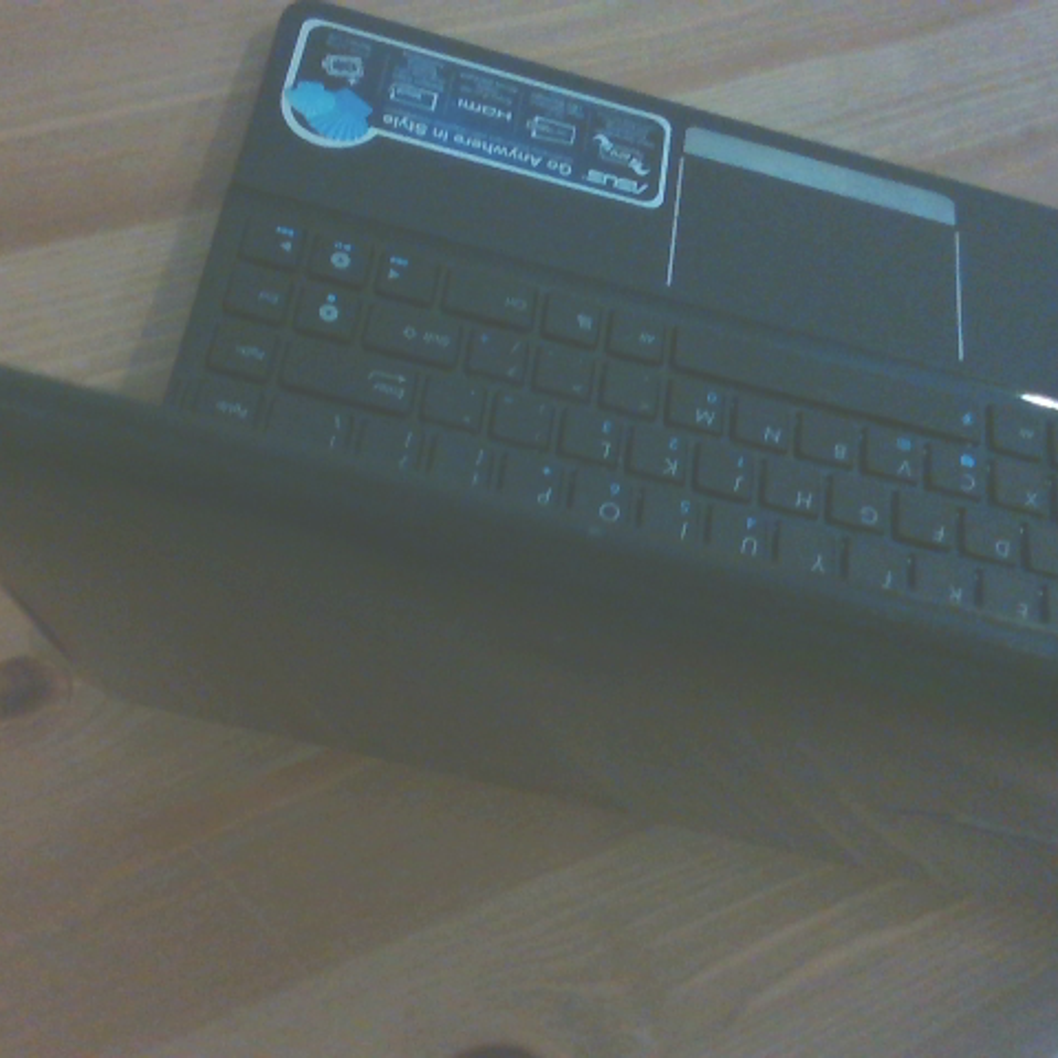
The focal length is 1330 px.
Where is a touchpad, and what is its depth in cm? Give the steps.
Position in the image: (803, 243)
Edge pixels: (677, 211), (959, 284)
Span in the image = sqrt((959 - 677)^2 + (284 - 211)^2) = 291 px
Physical span: about 8.2 cm
Distance from the camera = focal length * physical span / span in the image = 1330 * 8.2 / 291 = 37.5 cm
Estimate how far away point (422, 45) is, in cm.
37.3
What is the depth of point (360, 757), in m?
0.31
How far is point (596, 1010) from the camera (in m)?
0.30
